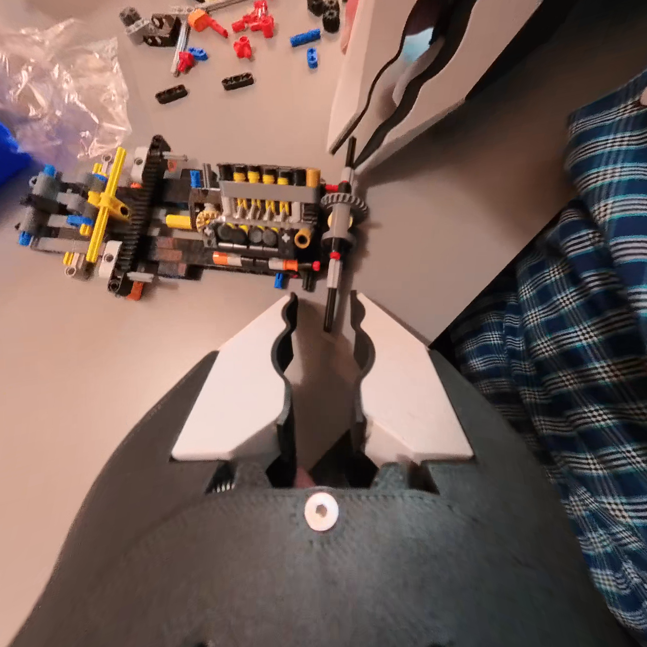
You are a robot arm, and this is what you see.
Between the beige table at pixel (105, 368) and the spot at pixel (123, 136), which is at greater depth? Reply in plain English.
The spot at pixel (123, 136), I'd say.

Measure how far the partly built lego chassis at pixel (217, 224) and the long black axle at pixel (330, 310) are from each other. Reply in plain English.
About 8.0 centimetres.

need distance the beige table at pixel (105, 368) to the plaid sleeve at pixel (577, 314)
Reply in plain English.
25.5 centimetres

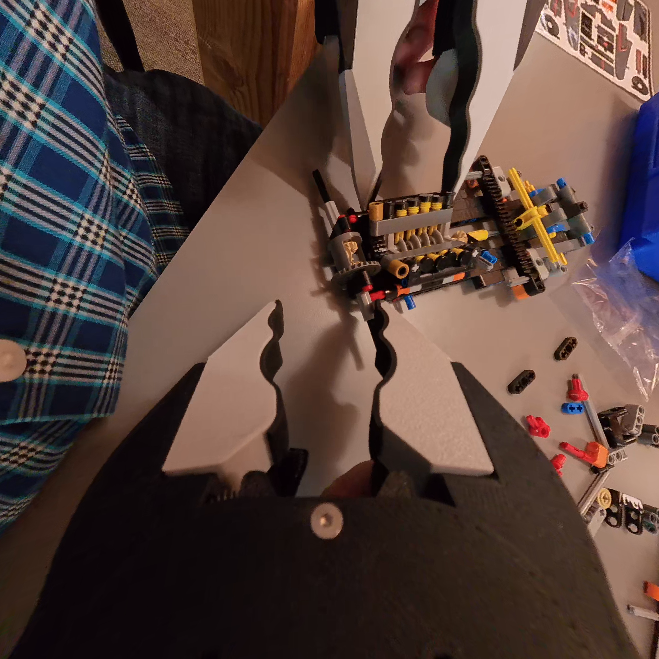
Between the wooden leg at pixel (249, 53) and the spot at pixel (385, 257), which is at greater depth? Reply in plain English.
The wooden leg at pixel (249, 53), I'd say.

Measure how far the sticker sheet at pixel (602, 39) and the pale button at pixel (10, 360) are from each other. Reply in plain English.
About 52.8 centimetres.

need distance the spot at pixel (179, 18) to the wooden leg at pixel (249, 53)
Reply in plain English.
90.5 centimetres

